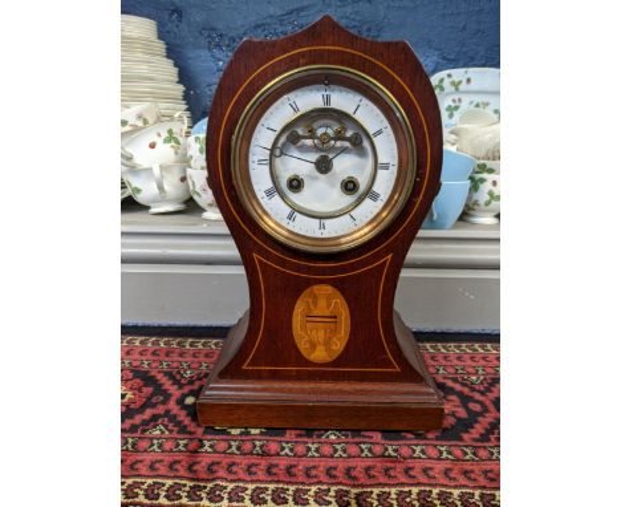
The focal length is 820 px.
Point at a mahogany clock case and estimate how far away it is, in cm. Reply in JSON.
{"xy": [356, 271], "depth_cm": 57.2}
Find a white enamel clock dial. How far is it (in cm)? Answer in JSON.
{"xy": [323, 161], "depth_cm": 56.0}
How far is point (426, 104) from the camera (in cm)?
54.7
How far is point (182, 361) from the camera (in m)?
0.668
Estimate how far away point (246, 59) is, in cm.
54.5
